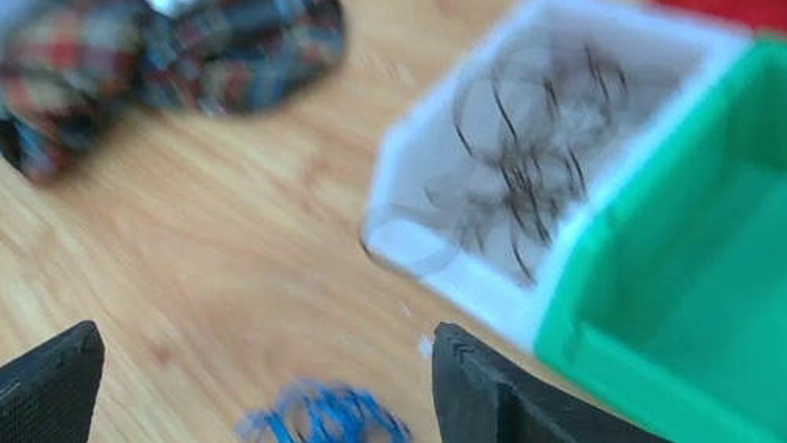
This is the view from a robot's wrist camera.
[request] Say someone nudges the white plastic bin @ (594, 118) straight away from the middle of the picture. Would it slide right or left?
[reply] right
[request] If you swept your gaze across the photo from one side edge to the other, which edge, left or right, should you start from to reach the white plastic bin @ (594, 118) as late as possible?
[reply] left
